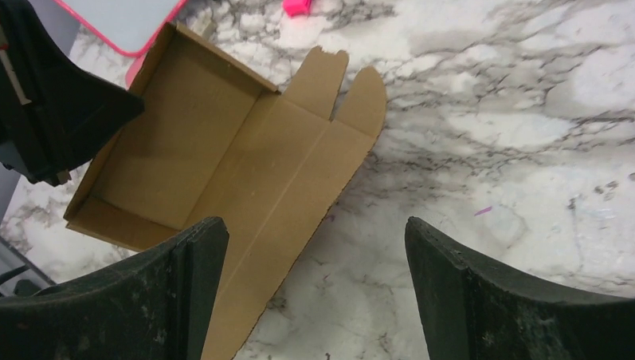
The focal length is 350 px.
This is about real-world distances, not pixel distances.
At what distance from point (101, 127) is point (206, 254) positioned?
0.145 metres

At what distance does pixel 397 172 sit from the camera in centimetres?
26.3

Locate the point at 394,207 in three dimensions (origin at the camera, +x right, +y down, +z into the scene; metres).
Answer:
(0.058, 0.021, 0.257)

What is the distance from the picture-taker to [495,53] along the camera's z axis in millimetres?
247

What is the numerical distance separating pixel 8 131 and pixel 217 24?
28.1cm

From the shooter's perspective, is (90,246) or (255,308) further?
(90,246)

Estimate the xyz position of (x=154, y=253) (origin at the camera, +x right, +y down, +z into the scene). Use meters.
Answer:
(-0.048, 0.021, 0.102)

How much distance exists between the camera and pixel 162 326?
0.094m

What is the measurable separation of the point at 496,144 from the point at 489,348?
7.63 inches

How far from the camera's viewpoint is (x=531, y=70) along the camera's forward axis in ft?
0.763

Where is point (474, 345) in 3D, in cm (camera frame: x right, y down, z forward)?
(3.6, 3.8, 7.8)

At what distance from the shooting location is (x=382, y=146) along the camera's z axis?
10.74 inches

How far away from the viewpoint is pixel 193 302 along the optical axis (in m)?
0.113

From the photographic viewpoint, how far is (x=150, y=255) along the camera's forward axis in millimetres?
101

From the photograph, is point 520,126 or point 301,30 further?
point 301,30

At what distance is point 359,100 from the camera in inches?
7.70

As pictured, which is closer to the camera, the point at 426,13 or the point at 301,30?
the point at 426,13

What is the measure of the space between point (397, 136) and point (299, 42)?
14.6 centimetres

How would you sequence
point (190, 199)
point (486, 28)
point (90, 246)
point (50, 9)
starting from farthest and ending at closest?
point (50, 9), point (90, 246), point (190, 199), point (486, 28)

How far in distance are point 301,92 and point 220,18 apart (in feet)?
0.722

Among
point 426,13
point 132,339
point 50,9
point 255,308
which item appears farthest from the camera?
point 50,9

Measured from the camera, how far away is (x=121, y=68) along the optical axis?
48.4cm

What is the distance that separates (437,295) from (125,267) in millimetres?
89
